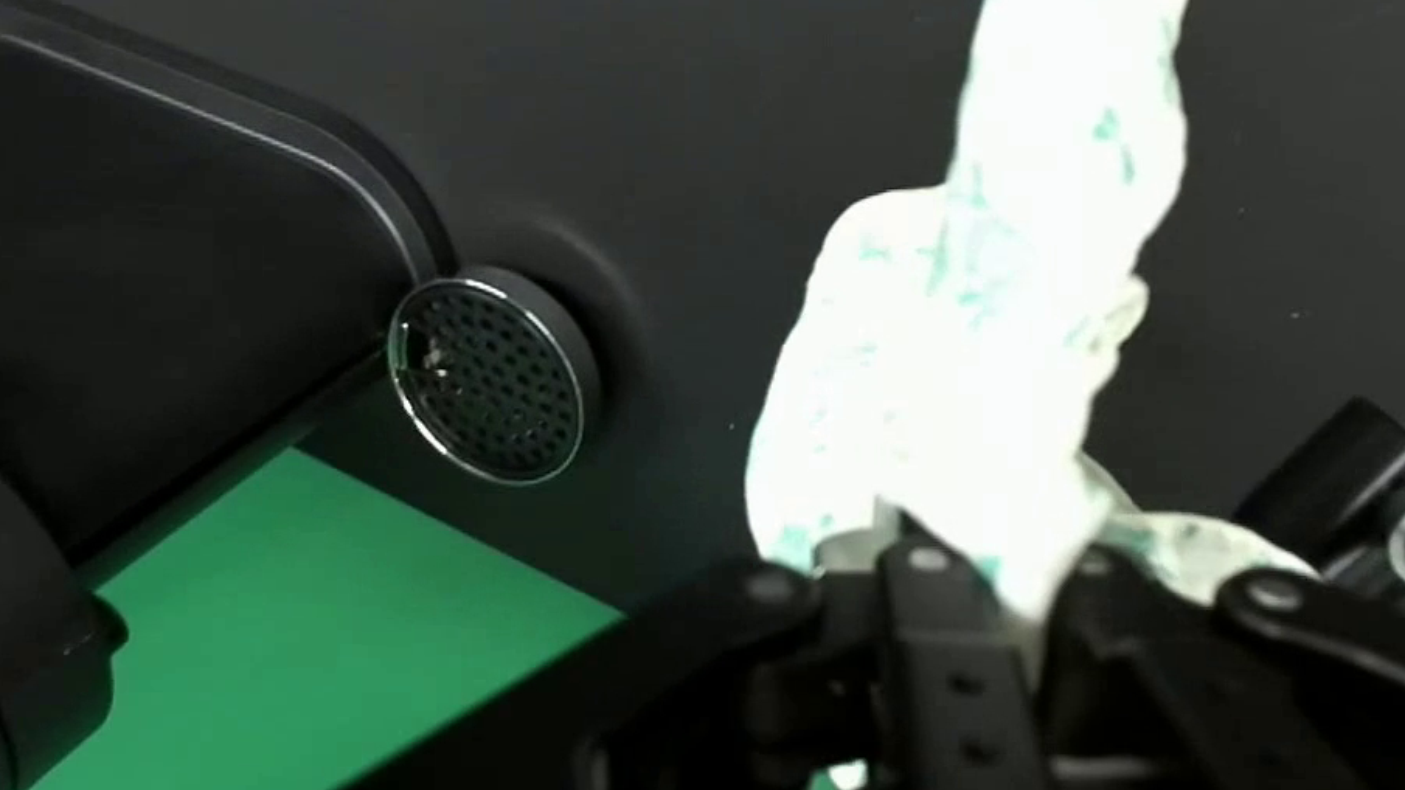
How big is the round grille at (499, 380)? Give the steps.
True size ~ 8.8 cm
Endpoints: (433, 282), (559, 470)
Apparent size = sqrt((559 - 433)**2 + (470 - 282)**2) = 226 px
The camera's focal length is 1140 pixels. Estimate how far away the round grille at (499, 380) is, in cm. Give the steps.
Distance = focal length * true size / apparent size = 1140 * 8.8 / 226 = 44.4 cm
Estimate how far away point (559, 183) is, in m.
0.43
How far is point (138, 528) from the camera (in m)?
0.37
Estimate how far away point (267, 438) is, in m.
0.41
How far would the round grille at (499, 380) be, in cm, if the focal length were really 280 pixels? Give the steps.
Distance = focal length * true size / apparent size = 280 * 8.8 / 226 = 10.9 cm
